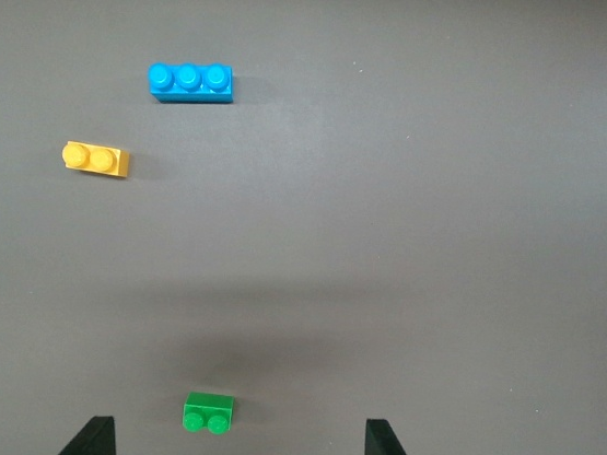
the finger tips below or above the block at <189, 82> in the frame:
below
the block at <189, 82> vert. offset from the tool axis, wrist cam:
up 24 centimetres
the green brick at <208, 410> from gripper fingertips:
42 centimetres
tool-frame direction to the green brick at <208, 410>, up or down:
down
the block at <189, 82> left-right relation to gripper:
left
